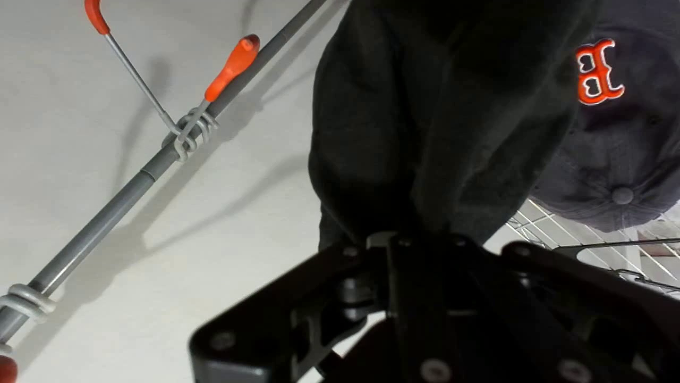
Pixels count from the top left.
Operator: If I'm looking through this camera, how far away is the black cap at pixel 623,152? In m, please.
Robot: 0.314 metres
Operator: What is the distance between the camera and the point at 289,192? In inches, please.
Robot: 33.6 inches
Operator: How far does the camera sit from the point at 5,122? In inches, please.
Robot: 28.1 inches
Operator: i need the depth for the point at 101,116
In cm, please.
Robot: 78.8 centimetres
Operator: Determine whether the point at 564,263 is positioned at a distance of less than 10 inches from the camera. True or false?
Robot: true
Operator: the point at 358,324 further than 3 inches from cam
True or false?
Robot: true
